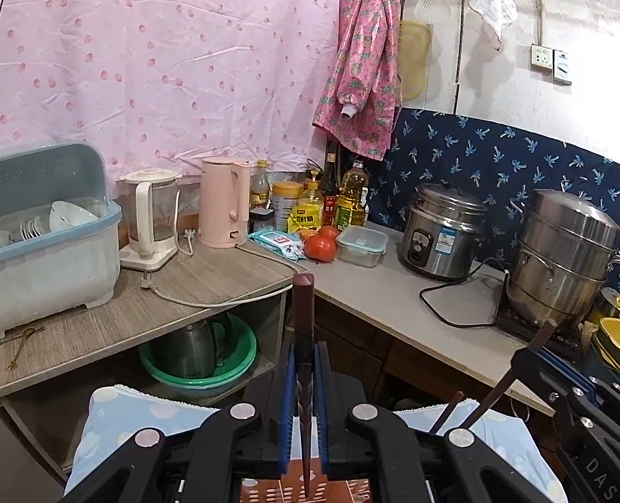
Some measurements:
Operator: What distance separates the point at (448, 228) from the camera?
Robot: Approximately 32.2in.
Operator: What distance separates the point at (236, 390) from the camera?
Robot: Approximately 31.4in.
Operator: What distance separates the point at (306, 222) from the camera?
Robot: Approximately 39.4in.
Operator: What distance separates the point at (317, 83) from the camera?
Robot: Approximately 42.9in.
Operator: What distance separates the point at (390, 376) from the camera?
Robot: Approximately 33.0in.
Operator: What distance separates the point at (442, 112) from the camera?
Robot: Approximately 39.1in.
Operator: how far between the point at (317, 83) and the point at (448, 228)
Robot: About 29.1in.
